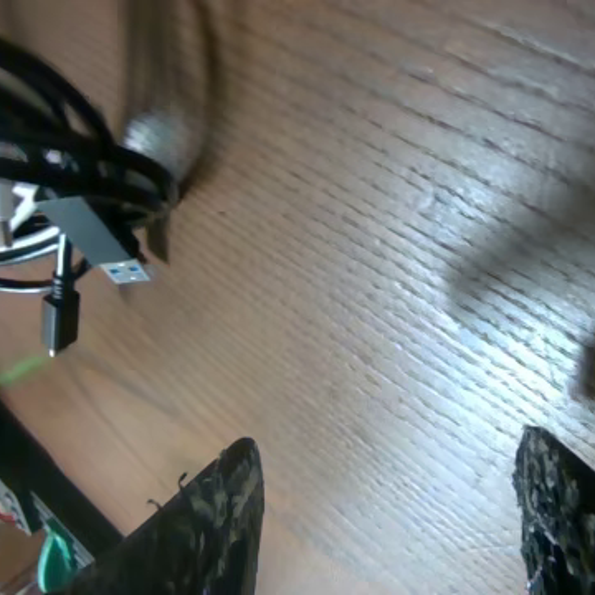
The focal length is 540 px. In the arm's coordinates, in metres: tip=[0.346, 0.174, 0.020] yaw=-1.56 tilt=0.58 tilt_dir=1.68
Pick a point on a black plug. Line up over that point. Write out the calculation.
Black plug: at (60, 323)
Going straight down, the gripper lands at: (458, 394)
Error right in the image ≈ -0.142 m
Error up in the image ≈ -0.019 m, after correcting for the viewing angle (in raw pixels, the point is above the landing spot)
Image right, in the arm's axes = (cos(yaw), sin(yaw)) = (cos(-1.56), sin(-1.56)) = (0.011, -1.000)
Image up, in the arm's axes = (-sin(yaw), cos(yaw)) = (1.000, 0.011)
Move = error right × image right + error up × image up = -0.142 × (0.011, -1.000) + (-0.019) × (1.000, 0.011) = (-0.021, 0.142) m
Goal = tip + move = (0.346, 0.174) + (-0.021, 0.142) = (0.325, 0.316) m
Length of the move = √((-0.021)² + 0.142²) = 0.144 m
Lined up already (within 0.02 m)? 0.144 ≥ 0.02, so no
